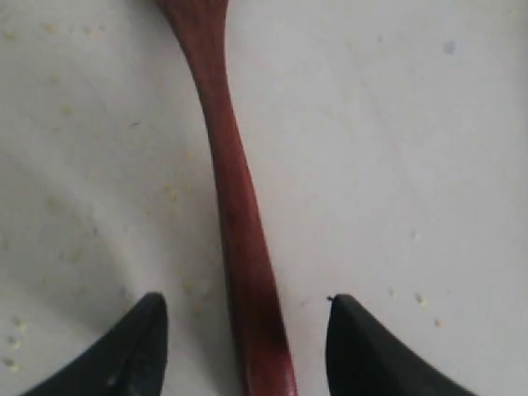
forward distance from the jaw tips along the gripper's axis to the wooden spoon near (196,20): 3.8 cm
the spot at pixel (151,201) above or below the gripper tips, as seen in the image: Above
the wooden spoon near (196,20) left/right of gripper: Left
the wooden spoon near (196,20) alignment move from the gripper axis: Left: 1.5 cm; up: 7.5 cm
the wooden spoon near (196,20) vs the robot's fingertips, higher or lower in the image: Higher
